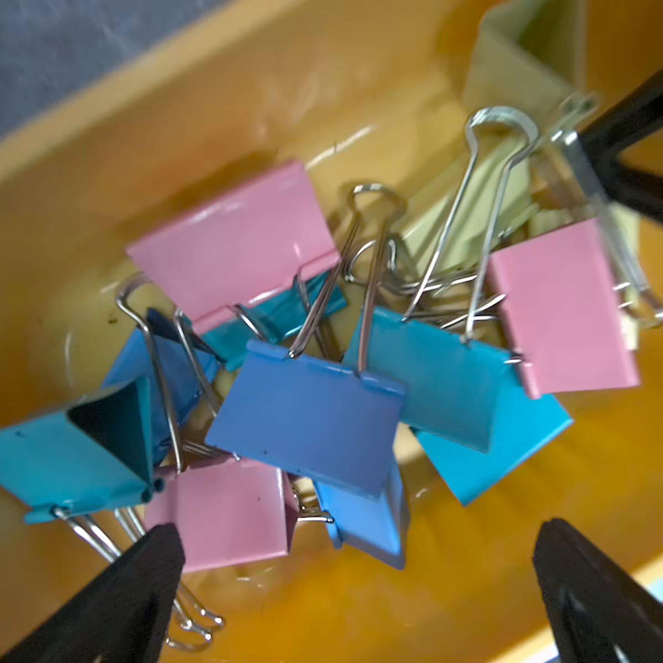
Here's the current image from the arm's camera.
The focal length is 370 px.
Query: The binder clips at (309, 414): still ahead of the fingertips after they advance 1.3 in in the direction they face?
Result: no
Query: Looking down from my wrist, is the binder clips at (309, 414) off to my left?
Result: yes
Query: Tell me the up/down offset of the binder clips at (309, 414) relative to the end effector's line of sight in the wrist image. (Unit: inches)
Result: up by 0.7 in
